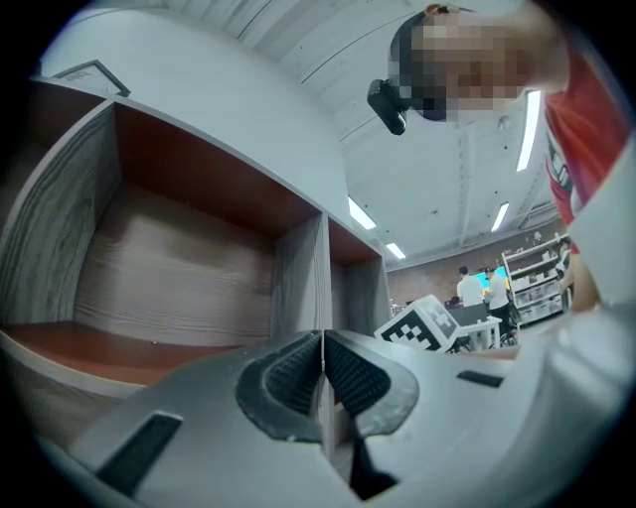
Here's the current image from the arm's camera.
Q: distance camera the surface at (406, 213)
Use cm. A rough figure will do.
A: I'd say 266 cm.
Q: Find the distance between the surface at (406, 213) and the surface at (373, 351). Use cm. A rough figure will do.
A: approx 321 cm
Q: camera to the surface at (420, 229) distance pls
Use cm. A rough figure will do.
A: It's 311 cm away.
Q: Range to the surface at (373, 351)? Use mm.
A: Estimated at 70 mm.
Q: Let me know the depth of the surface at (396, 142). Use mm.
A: It's 1458 mm away.
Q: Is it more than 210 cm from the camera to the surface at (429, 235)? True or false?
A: True.
